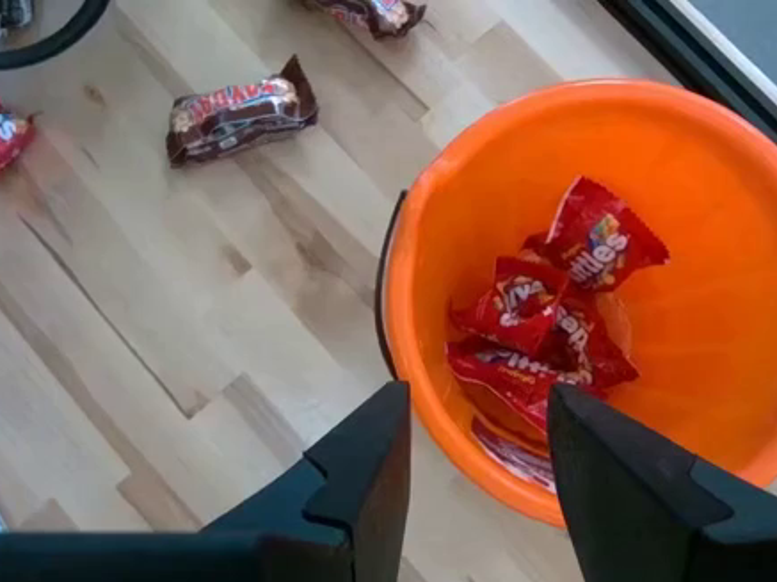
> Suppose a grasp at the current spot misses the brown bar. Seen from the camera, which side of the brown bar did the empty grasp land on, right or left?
Right.
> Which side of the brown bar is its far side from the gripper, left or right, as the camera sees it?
Left.
